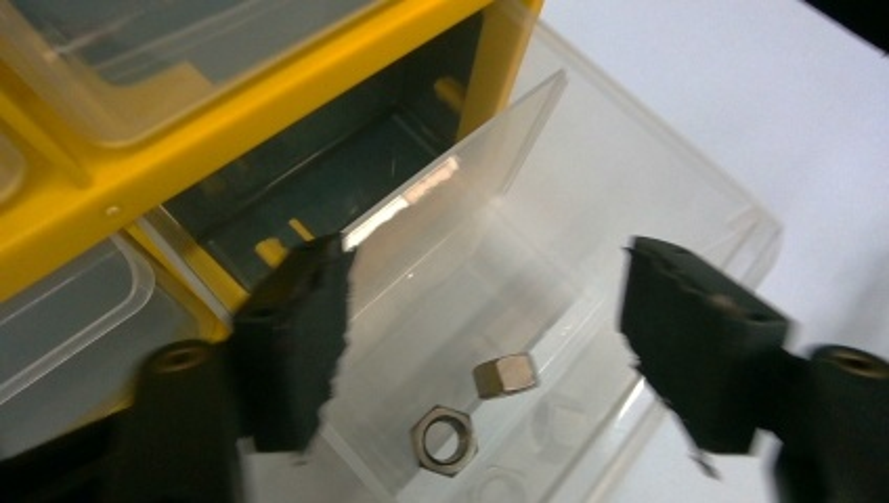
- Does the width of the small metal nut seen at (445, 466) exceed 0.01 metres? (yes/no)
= yes
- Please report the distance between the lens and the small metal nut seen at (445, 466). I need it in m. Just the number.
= 0.143
